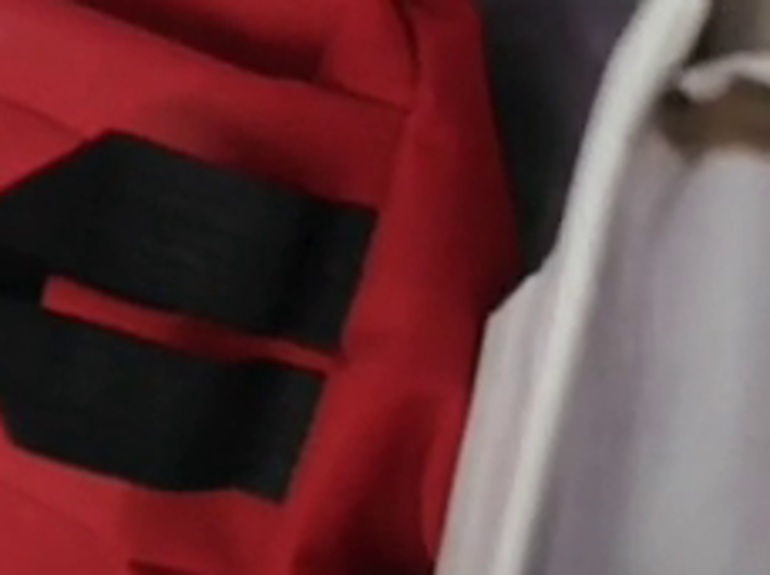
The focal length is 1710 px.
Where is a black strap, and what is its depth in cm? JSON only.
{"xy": [166, 230], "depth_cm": 28.3}
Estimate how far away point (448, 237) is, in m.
0.289
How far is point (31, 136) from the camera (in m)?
0.316
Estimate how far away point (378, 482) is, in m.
0.296
